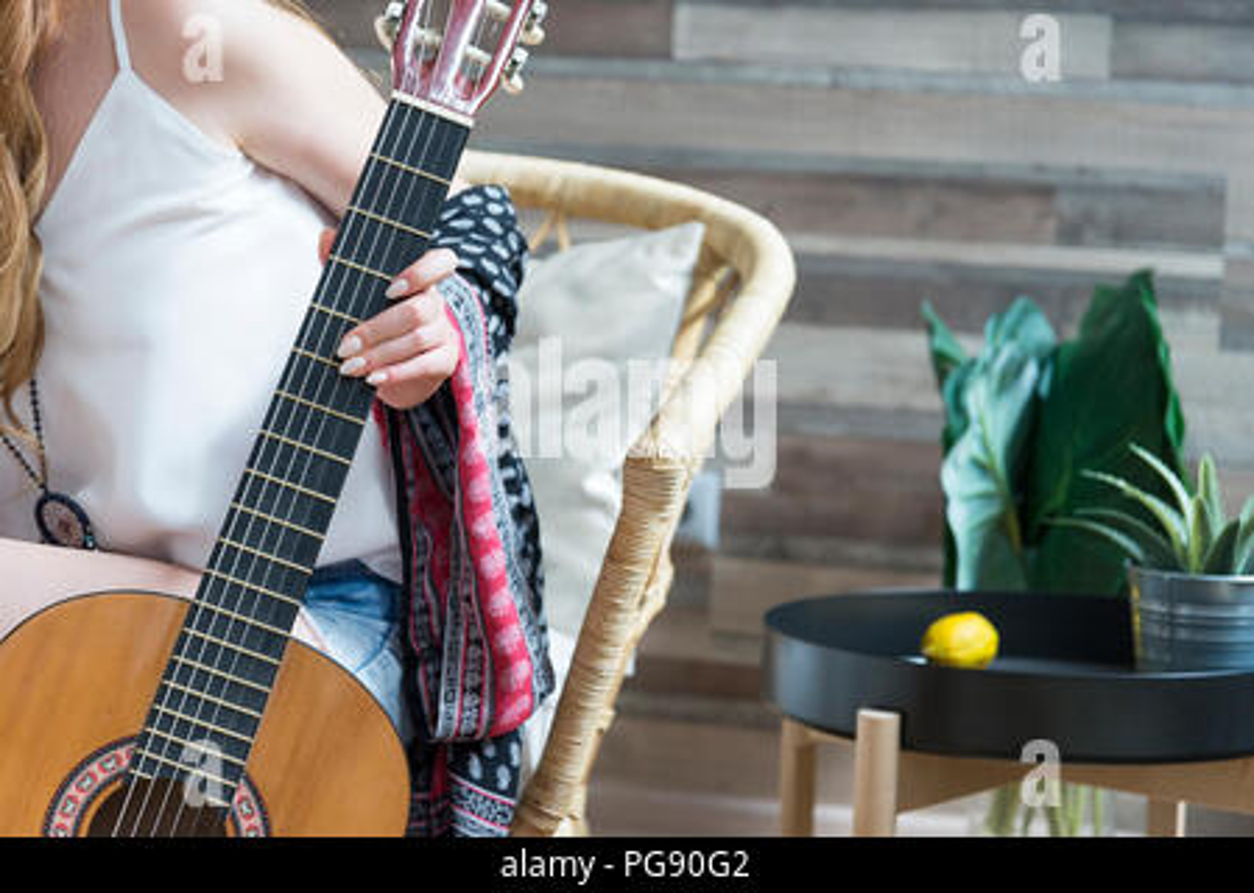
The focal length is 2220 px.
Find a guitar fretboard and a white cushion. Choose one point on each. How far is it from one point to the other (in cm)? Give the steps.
Guitar fretboard: at (294, 470), depth ≈ 140.3 cm
White cushion: at (576, 386), depth ≈ 190.9 cm
Gap across the image ≈ 17.9 cm
Depth gap = 190.9 − 140.3 = 50.6 cm
Straight-line distance = √(gap across the image² + depth gap²) = √(17.9² + 50.6²) = 53.7 cm
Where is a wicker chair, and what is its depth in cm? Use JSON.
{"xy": [663, 447], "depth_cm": 155.9}
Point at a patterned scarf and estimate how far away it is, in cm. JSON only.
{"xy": [470, 545], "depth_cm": 150.0}
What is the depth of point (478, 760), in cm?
154.7
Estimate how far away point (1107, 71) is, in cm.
230.3
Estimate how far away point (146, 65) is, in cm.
150.5
